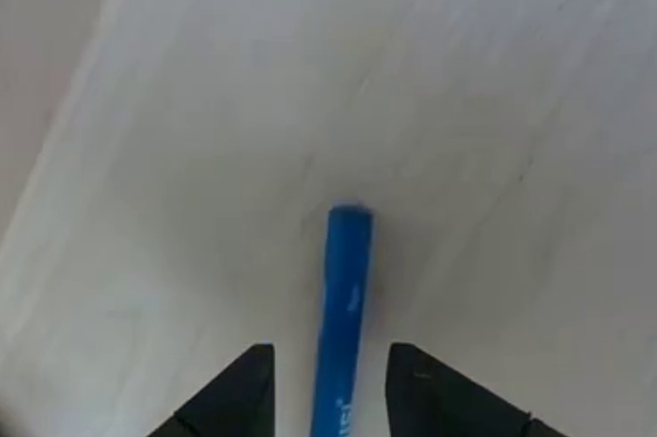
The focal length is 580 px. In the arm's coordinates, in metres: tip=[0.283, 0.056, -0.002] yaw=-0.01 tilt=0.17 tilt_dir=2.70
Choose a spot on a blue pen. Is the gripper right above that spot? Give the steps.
Blue pen: pixel (336, 382)
Where the gripper would land: (331, 373)
Gap right in the image ≈ 0.001 m
Gap up in the image ≈ -0.002 m
Image right, in the arm's axes = (cos(yaw), sin(yaw)) = (cos(-0.01), sin(-0.01)) = (1.000, -0.010)
Image up, in the arm's axes = (-sin(yaw), cos(yaw)) = (0.010, 1.000)
Move = gap right × image right + gap up × image up = 0.001 × (1.000, -0.010) + (-0.002) × (0.010, 1.000) = (0.001, -0.002) m
New position = tip + move = (0.283, 0.056) + (0.001, -0.002) = (0.284, 0.054) m
Length of the move = √(0.001² + (-0.002)²) = 0.002 m
Lined up (within 0.02 m)? 0.002 < 0.02, so yes
